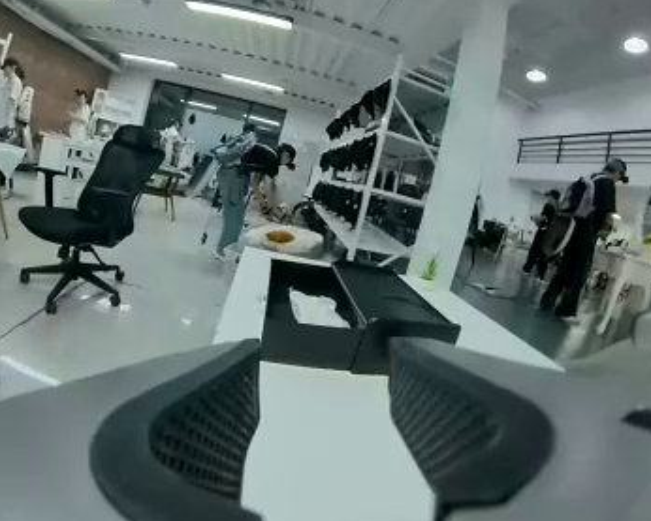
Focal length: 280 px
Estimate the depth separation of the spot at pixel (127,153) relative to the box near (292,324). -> 122 centimetres.
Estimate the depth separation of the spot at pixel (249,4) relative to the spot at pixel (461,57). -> 77 centimetres.
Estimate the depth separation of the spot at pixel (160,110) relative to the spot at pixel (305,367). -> 374 centimetres.
